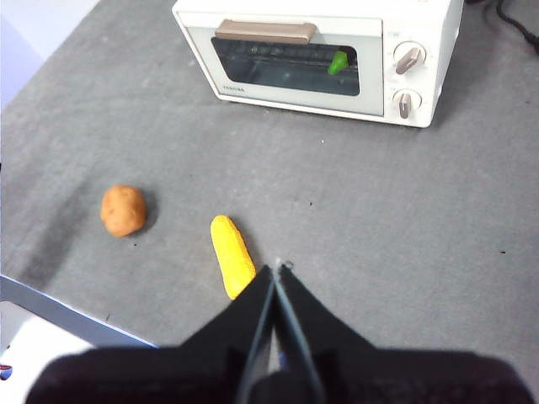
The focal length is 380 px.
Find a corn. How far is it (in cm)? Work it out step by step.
Position in the image: (232, 254)
Edge pixels: (217, 259), (248, 251)
Size in the image = sqrt((248 - 217)**2 + (259 - 251)**2) = 32 px
Physical size ~ 4.2 cm
Distance = focal length * physical size / size in the image = 380 * 4.2 / 32 = 49.9 cm
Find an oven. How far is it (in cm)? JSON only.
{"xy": [319, 54], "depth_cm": 53.9}
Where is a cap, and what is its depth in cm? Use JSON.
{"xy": [337, 63], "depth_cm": 52.2}
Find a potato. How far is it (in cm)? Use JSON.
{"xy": [124, 209], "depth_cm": 56.4}
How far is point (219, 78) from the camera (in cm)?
63.5
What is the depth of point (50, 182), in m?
0.71
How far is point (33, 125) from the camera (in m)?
0.81
